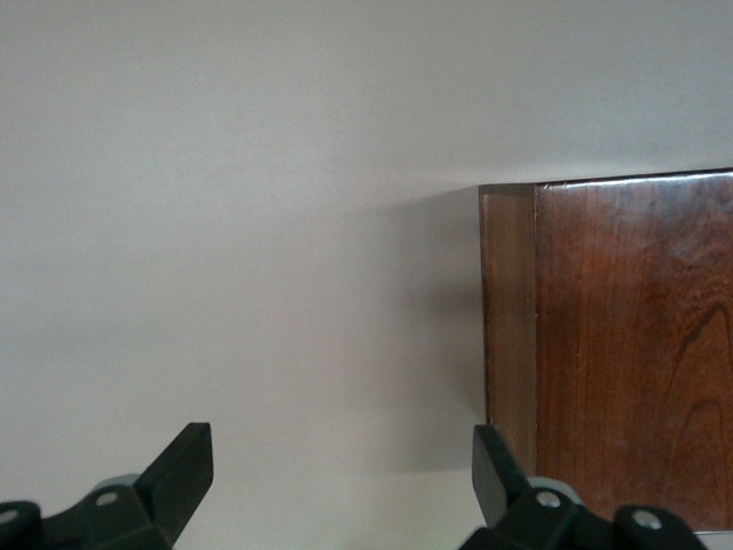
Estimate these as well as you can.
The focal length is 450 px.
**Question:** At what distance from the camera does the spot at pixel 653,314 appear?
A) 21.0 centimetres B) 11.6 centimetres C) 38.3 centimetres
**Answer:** C)

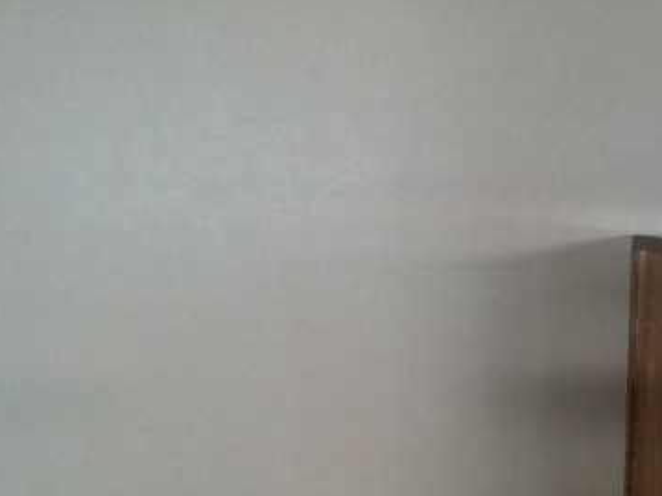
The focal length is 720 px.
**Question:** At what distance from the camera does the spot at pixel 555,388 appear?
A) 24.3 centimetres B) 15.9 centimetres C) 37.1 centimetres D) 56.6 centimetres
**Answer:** D)

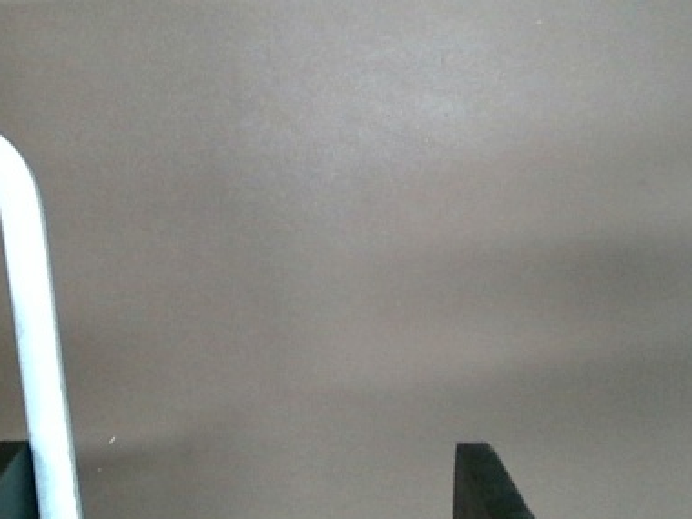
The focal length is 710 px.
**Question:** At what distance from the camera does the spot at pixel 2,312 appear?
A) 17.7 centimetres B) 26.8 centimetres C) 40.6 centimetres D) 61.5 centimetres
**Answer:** B)

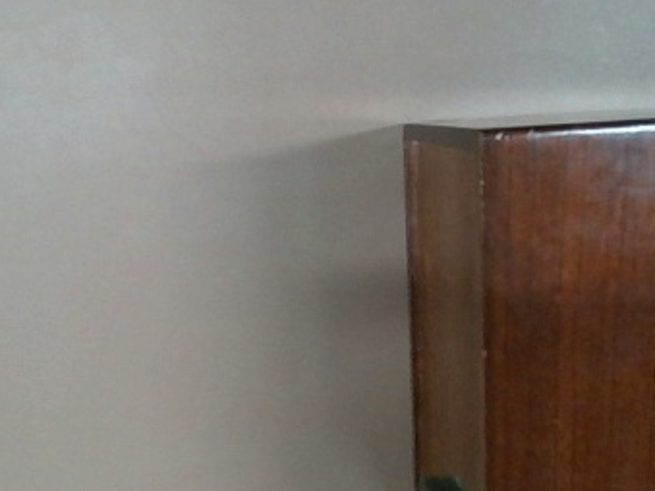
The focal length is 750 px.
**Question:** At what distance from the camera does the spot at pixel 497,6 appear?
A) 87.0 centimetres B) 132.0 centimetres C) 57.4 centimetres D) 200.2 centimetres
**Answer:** C)

